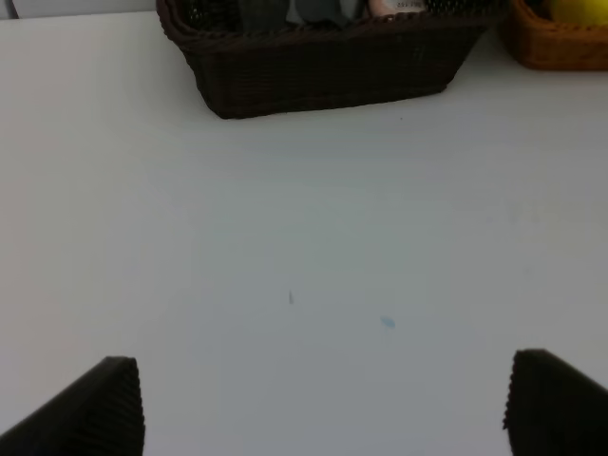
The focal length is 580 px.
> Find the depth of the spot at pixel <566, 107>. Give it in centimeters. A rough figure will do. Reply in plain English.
The estimated depth of the spot at pixel <566, 107> from the camera is 56 cm.
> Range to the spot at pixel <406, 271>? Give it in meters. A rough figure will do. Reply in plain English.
The camera is separated from the spot at pixel <406, 271> by 0.45 m.
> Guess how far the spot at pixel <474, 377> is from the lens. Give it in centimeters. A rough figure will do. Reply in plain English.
Along the camera's viewing axis, the spot at pixel <474, 377> is 40 cm out.
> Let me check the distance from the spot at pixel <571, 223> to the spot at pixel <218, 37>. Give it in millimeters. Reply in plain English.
Between the spot at pixel <571, 223> and the spot at pixel <218, 37>, the distance is 322 mm.
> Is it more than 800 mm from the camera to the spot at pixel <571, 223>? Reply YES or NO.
NO
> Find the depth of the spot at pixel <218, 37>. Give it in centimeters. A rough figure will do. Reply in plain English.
Along the camera's viewing axis, the spot at pixel <218, 37> is 45 cm out.
